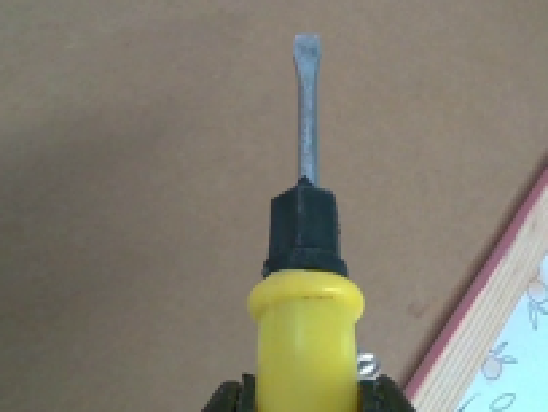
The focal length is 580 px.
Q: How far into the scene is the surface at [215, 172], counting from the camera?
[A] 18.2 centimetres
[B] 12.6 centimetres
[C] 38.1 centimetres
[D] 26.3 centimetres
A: A
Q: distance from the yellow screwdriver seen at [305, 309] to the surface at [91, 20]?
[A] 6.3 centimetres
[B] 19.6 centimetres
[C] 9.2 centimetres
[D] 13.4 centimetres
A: D
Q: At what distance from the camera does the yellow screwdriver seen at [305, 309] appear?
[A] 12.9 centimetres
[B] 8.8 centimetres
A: B
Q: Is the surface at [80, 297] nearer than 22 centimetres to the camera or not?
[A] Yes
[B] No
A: A
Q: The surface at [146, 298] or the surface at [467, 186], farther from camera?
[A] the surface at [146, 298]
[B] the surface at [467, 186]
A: B
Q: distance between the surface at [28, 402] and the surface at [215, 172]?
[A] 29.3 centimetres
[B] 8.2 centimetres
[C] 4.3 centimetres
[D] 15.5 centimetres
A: B
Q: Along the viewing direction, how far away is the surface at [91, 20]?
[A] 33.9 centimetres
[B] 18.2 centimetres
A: B
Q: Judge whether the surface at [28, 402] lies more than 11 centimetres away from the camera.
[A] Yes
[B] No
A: A
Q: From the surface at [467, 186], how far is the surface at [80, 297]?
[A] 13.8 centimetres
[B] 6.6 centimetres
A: A
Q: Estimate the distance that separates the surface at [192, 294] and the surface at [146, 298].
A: 1.3 centimetres
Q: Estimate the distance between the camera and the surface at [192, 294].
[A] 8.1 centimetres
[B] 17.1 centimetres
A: B
